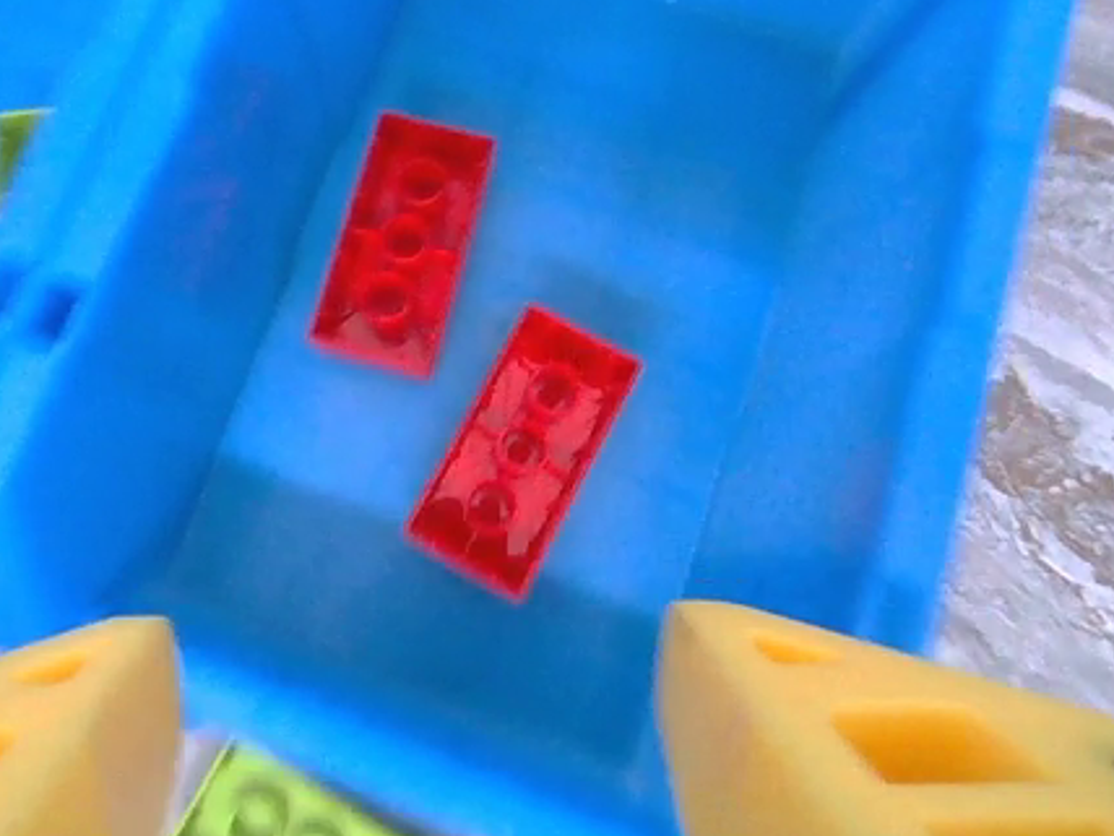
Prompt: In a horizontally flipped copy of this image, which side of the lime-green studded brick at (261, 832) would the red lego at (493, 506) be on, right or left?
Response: left

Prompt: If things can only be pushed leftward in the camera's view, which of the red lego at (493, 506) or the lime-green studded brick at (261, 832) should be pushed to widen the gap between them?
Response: the lime-green studded brick

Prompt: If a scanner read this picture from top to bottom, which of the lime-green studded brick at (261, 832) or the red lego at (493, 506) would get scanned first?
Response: the red lego

